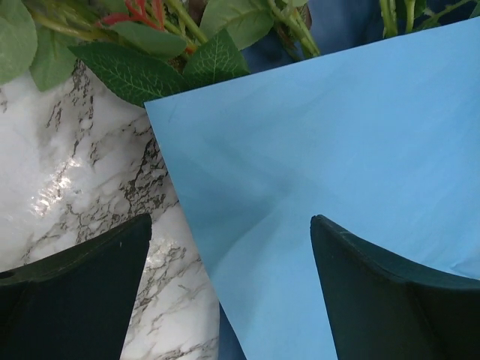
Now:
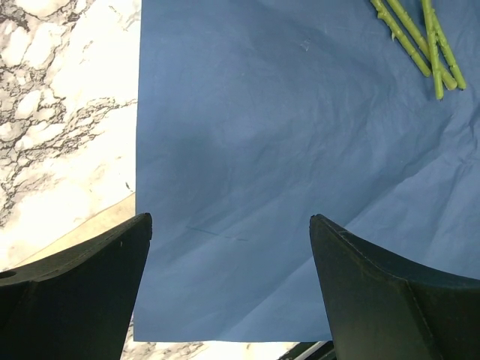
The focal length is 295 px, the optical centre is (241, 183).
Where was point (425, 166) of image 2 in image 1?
hidden
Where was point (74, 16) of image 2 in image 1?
[146, 300]
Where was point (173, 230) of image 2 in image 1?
out of view
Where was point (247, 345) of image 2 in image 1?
out of view
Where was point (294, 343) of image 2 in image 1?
out of view
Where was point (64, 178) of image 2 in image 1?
out of view
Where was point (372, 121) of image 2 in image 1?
hidden
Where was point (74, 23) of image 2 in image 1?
[146, 305]
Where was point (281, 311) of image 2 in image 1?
out of view
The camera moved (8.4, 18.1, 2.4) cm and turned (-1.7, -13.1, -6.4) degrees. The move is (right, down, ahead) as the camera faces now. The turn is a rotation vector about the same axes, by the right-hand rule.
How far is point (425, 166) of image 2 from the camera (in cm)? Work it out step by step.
Match in image 1: hidden, so can't triangulate
Depth by eye: about 25.4 cm
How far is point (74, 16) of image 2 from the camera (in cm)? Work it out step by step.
Match in image 1: (146, 300)
Lens distortion: small
Without the rotation = (146, 300) rotated by (1.7, 13.1, 6.4) degrees = (206, 278)
Shift in y = 278 - 16 = 262 px
Pixels from centre = 278 - 183 = 95 px
Depth = (focal length * move down - pixels from centre * move ahead) / shift = (295 * 18.1 - 95 * 2.4) / 262 = (5339.5 - 228) / 262 = 5111.5 / 262 = 19.5 cm
